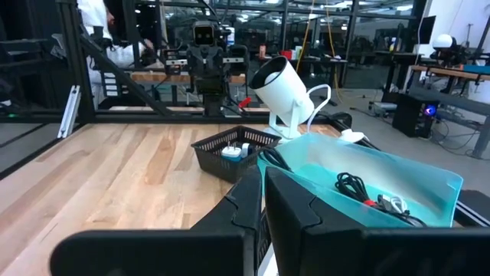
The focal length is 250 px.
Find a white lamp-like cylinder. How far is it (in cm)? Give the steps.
Position in the image: (285, 87)
Endpoints: (258, 70), (312, 118)
Span in pixels = √((312 - 258)² + (118 - 70)²) = 72 px
Actual span ≈ 18.2 cm
Depth = focal length × actual span / span in pixels = 250 × 18.2 / 72 = 63.2 cm
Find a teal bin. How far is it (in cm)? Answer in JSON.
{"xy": [417, 180], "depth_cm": 40.8}
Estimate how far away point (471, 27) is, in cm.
333.5
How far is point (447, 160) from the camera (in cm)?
254.3
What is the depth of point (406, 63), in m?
3.48
